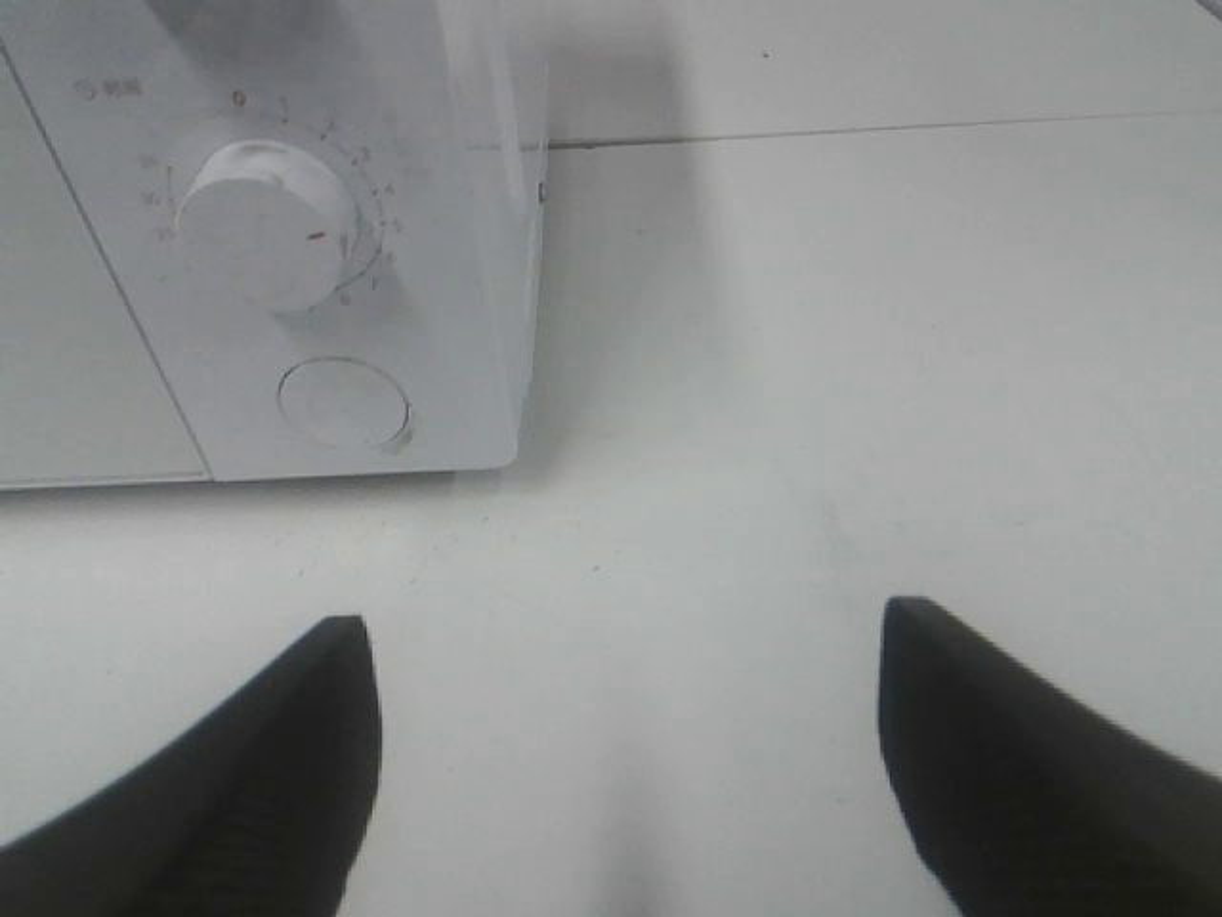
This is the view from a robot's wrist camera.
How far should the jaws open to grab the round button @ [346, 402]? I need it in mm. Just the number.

37

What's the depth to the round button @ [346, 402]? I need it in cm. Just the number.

26.8

